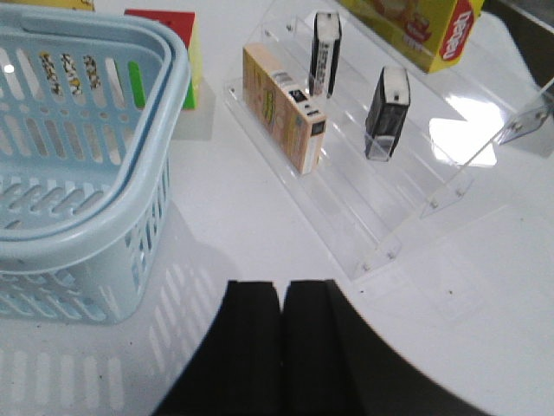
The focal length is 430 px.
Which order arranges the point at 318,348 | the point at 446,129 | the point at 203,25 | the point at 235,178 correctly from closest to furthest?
the point at 318,348 → the point at 235,178 → the point at 446,129 → the point at 203,25

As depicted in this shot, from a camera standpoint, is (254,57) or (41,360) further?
(254,57)

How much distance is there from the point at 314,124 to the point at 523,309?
27.0 centimetres

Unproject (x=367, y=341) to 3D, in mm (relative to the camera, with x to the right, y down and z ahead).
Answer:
(19, 28, 85)

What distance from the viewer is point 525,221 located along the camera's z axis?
0.48m

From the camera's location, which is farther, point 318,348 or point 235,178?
point 235,178

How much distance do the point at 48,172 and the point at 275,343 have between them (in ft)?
1.48

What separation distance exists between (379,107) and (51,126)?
1.053ft

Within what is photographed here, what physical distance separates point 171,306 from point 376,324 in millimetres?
189

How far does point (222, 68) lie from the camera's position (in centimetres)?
61.4

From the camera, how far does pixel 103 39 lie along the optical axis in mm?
355

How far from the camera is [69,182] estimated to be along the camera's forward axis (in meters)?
0.46

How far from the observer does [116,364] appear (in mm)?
359

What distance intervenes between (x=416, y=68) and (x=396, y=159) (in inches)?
5.69

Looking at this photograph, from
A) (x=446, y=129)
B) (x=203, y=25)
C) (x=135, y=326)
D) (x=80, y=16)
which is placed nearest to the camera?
(x=80, y=16)

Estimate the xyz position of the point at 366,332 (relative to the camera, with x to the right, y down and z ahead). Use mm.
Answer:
(19, 28, 88)

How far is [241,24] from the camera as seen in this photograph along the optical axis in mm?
686

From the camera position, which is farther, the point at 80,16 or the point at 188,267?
the point at 188,267

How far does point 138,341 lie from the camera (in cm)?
37.1

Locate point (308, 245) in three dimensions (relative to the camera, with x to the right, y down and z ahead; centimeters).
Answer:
(3.5, 4.9, 44.1)

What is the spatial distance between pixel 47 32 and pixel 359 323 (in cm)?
37.0

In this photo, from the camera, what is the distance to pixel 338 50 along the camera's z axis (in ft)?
1.41

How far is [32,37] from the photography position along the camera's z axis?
0.35 metres
